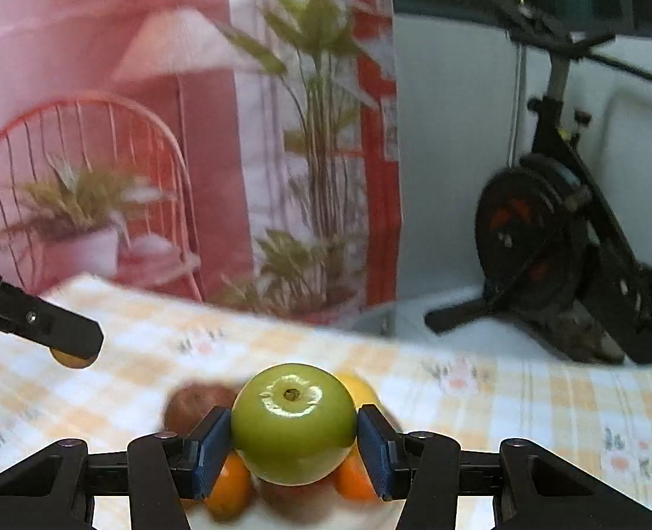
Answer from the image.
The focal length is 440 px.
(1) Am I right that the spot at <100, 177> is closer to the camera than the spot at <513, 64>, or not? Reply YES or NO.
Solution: YES
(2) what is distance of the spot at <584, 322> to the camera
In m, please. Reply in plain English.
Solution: Depth: 1.22 m.
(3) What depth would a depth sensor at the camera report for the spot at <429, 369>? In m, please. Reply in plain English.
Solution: The spot at <429, 369> sits about 0.41 m away.
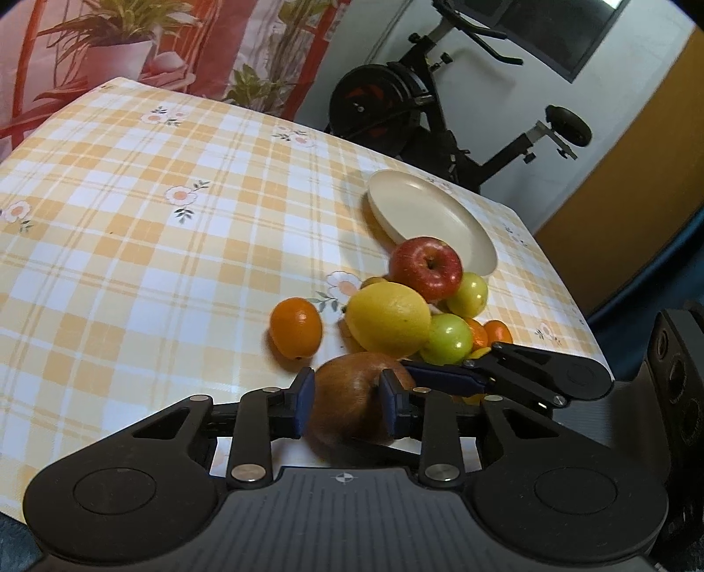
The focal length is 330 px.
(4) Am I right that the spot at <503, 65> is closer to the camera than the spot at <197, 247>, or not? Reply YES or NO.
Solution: NO
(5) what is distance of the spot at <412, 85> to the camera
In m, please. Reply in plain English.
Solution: Depth: 1.14 m.
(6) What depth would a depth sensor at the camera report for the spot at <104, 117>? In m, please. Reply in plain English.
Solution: The spot at <104, 117> sits about 0.29 m away.
